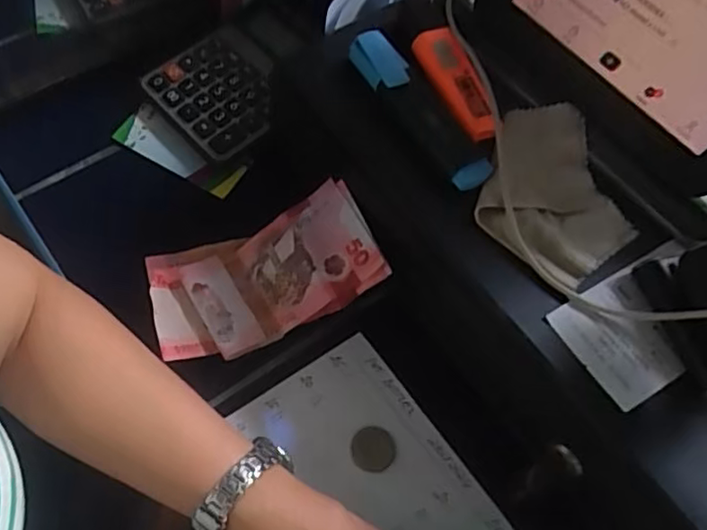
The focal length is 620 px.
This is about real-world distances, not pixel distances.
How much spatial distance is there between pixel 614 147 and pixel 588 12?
0.076 m

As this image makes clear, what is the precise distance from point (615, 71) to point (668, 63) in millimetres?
24

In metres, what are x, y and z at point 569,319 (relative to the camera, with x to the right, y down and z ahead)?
(0.103, 0.027, 0.317)

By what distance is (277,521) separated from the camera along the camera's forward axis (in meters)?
0.282

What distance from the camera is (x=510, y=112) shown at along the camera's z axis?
14.46 inches

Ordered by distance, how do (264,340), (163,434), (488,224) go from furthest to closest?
(264,340), (488,224), (163,434)

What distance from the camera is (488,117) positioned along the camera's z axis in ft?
1.169

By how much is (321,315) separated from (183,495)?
13.7 cm

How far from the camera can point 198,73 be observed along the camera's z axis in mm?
456

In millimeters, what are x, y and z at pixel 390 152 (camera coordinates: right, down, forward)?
(20, -65, 365)

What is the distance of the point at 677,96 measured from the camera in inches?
13.66

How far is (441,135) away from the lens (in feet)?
1.134

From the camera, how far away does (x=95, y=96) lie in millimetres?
444

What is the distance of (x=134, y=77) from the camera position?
456 mm

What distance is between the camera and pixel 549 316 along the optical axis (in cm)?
31.6

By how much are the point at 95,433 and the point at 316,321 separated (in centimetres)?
14.7

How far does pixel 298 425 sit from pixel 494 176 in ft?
0.589

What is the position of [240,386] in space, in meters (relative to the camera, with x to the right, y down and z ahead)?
(-0.070, 0.075, 0.370)

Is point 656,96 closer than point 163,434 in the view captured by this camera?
No

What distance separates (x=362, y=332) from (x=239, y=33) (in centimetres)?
25.6

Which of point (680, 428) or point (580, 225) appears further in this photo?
point (580, 225)

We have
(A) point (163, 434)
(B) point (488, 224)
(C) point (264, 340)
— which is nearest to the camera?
(A) point (163, 434)

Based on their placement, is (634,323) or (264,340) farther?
(264,340)
